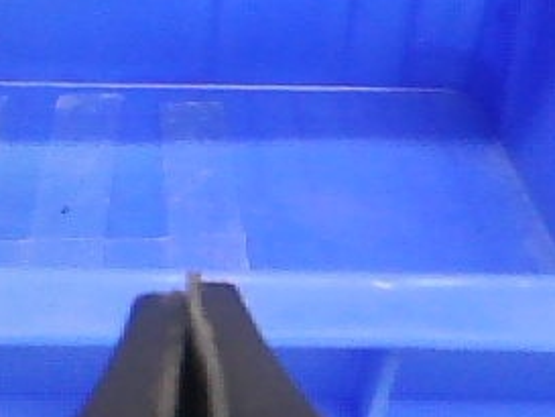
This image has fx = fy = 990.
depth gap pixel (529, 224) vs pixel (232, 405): 32.2 centimetres
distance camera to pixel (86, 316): 14.7 centimetres
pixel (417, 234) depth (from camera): 40.0 centimetres
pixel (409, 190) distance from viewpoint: 42.1 centimetres
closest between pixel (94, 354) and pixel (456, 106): pixel (94, 354)
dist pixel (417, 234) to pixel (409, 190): 2.7 centimetres
